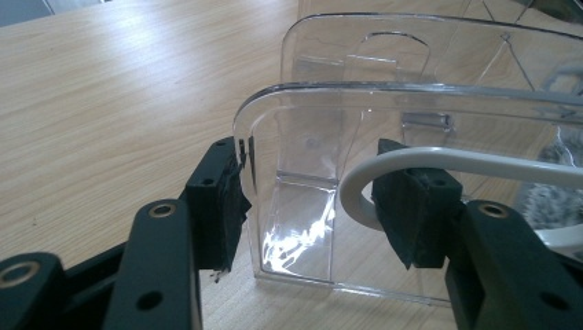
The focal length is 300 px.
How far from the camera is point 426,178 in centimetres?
8.1

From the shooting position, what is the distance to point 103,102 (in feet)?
0.888

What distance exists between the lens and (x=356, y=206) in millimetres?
102

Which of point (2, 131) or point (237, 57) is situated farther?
point (237, 57)

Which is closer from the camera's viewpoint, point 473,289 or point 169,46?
point 473,289

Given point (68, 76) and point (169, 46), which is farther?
point (169, 46)

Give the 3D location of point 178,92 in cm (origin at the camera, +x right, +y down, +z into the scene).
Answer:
(-10.8, -6.9, 28.2)

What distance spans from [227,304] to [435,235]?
0.134 meters

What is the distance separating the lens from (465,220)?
7.1 centimetres

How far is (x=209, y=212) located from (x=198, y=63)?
27.2 centimetres

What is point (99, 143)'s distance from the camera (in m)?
0.241

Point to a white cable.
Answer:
[440, 161]

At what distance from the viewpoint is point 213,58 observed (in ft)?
1.044

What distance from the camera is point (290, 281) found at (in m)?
0.181

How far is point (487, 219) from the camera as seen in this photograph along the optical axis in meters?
0.068

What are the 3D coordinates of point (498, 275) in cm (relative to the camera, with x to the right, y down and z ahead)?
(3.8, 2.0, 5.5)

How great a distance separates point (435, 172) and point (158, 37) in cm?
35.2

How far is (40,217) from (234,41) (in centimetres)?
24.8
